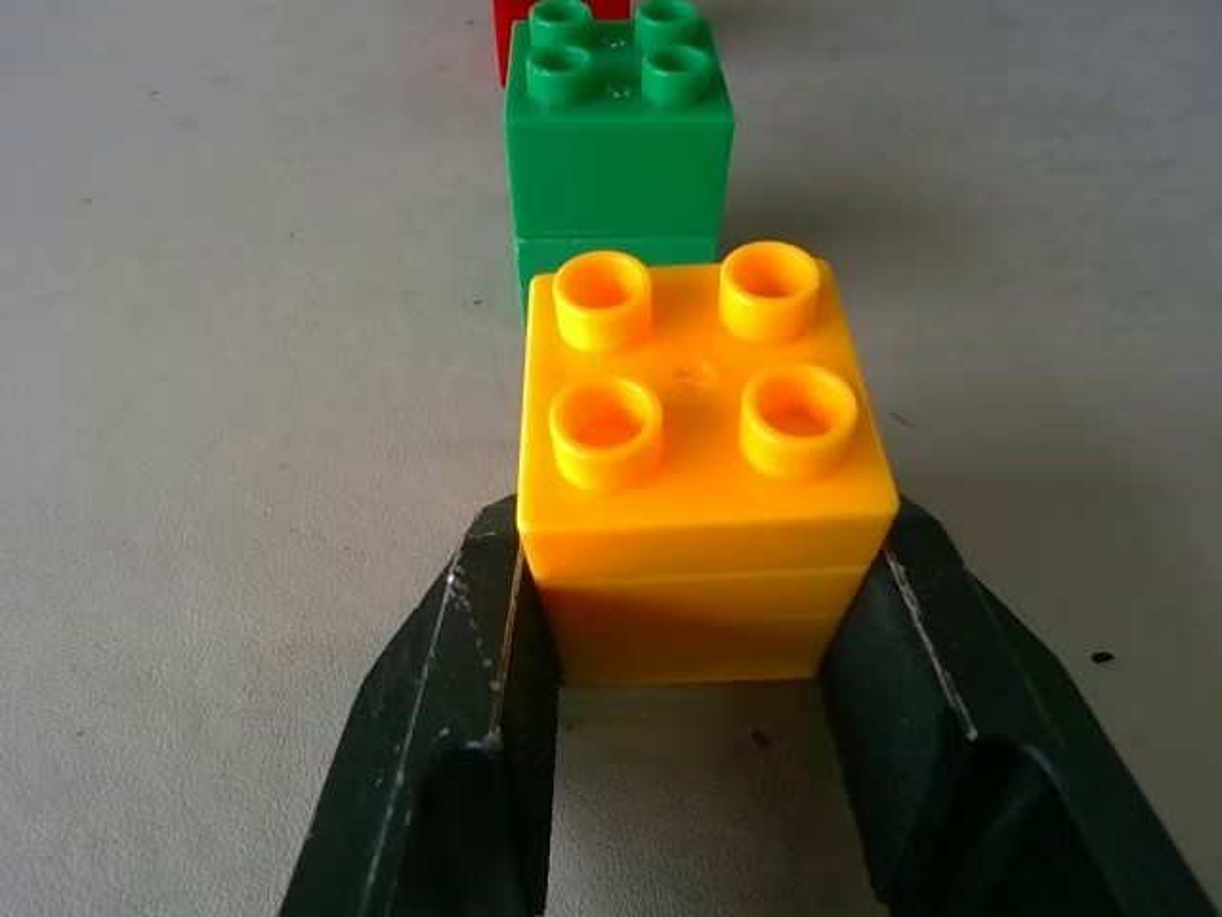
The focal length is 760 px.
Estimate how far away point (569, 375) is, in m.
0.077
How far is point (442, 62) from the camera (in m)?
0.187
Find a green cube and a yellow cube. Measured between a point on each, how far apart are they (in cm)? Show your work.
Green cube: pixel (619, 134), depth ≈ 10.2 cm
Yellow cube: pixel (695, 459), depth ≈ 7.0 cm
Difference in the image plane ≈ 4.5 cm
Depth difference = 10.2 − 7.0 = 3.2 cm
Distance = √(difference in the image plane² + depth difference²) = √(4.5² + 3.2²) = 5.5 cm
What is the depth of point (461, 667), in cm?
6.5
